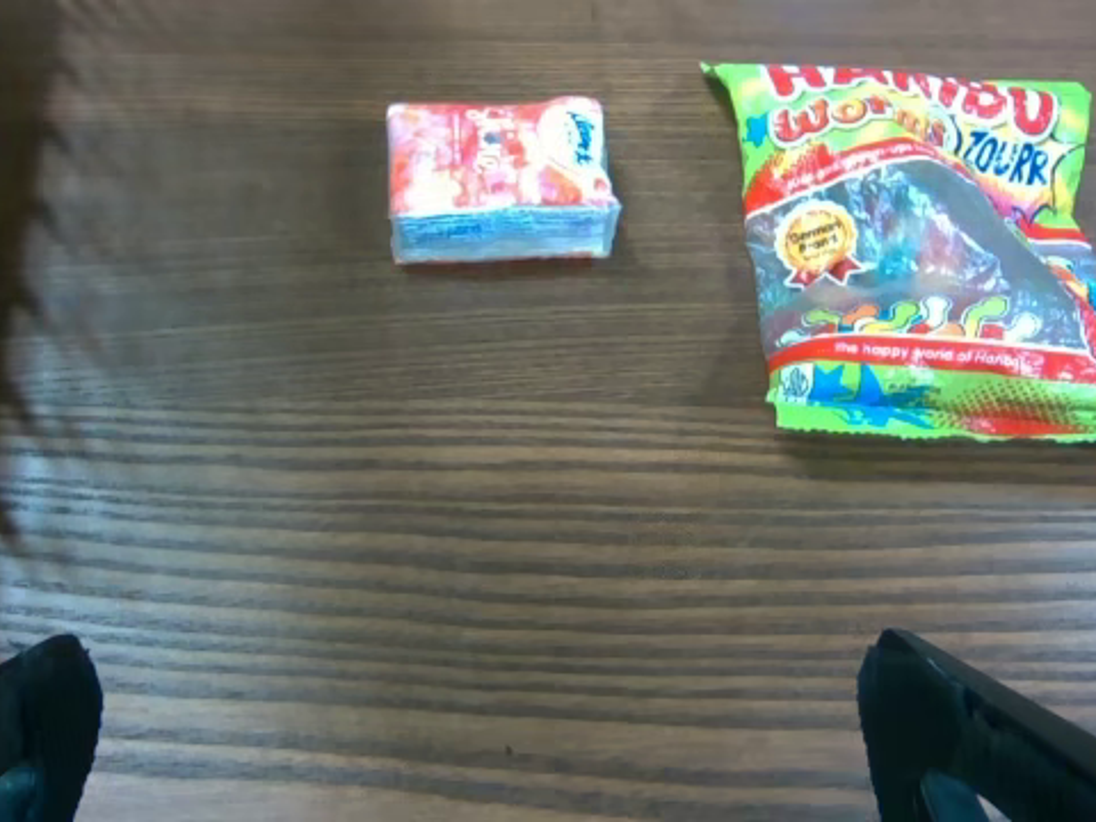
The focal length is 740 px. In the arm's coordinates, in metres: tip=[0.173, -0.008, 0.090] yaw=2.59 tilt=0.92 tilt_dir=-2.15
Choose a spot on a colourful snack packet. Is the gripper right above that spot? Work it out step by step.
Colourful snack packet: pixel (951, 332)
Spot straight below the gripper: (463, 728)
Offset right in the image ≈ 0.136 m
Offset up in the image ≈ 0.103 m
Image right, in the arm's axes = (cos(yaw), sin(yaw)) = (cos(2.59), sin(2.59)) = (-0.852, 0.524)
Image up, in the arm's axes = (-sin(yaw), cos(yaw)) = (-0.524, -0.852)
Move = offset right × image right + offset up × image up = 0.136 × (-0.852, 0.524) + 0.103 × (-0.524, -0.852) = (-0.170, -0.016) m
Target = tip + move = (0.173, -0.008) + (-0.170, -0.016) = (0.003, -0.024) m
Distance to move = √((-0.170)² + (-0.016)²) = 0.171 m
Lined up (within 0.02 m)? 0.171 ≥ 0.02, so no
